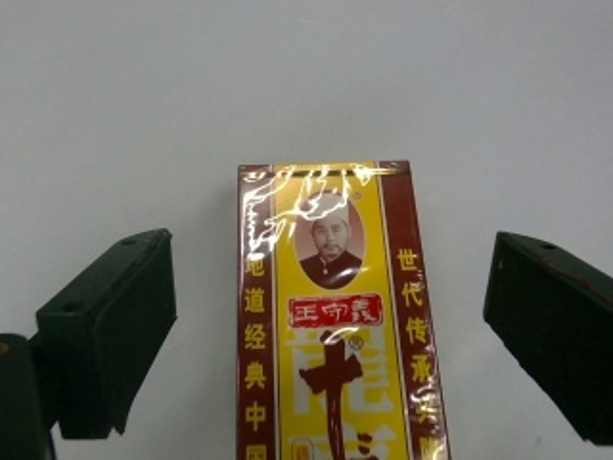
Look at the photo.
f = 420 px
Please tell me the depth of the flat box located at (328, 324) as seen from the camera. In centimeters, please. No need to be exact. Answer: 12 centimetres
What's the as-the-crow-flies distance from point (596, 58) to the flat box located at (328, 324)? In centimeters, please. No need to be exact. Answer: 18 centimetres
closer to camera: point (357, 211) or point (181, 115)? Answer: point (357, 211)
distance camera point (596, 58)
In centimeters, please. No need to be exact. Answer: 19 centimetres
Guess how far point (90, 127) is from the lens. In centimeters, please. No need to be exact. Answer: 17 centimetres
distance from camera to point (522, 146)? In centimeters, please. No need to be exact. Answer: 18 centimetres
